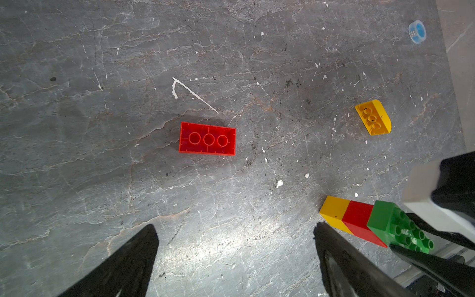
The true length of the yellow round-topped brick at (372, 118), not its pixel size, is 0.065 m.
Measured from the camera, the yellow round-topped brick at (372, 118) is 0.306 m away.
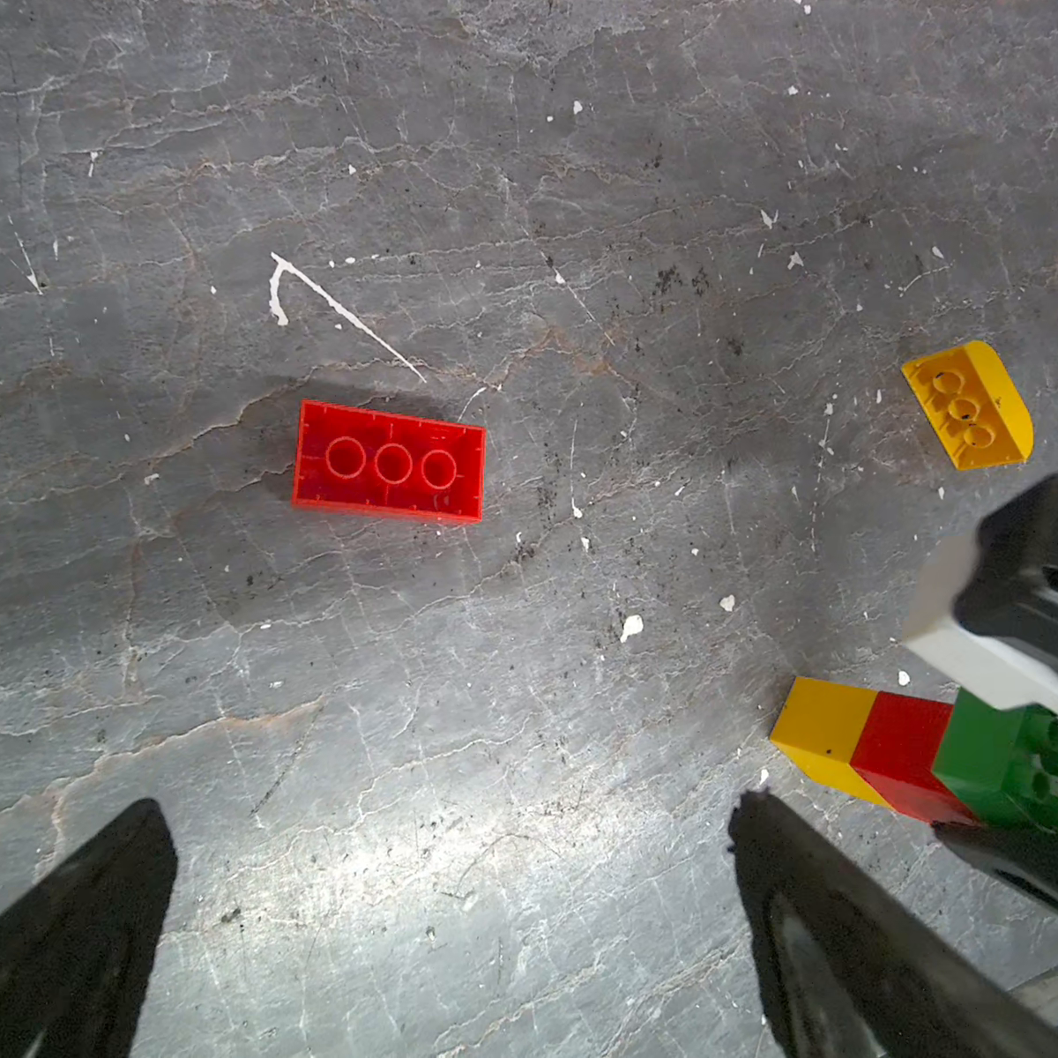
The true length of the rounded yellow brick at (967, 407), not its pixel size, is 0.065 m.
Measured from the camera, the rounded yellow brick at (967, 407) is 0.306 m away.
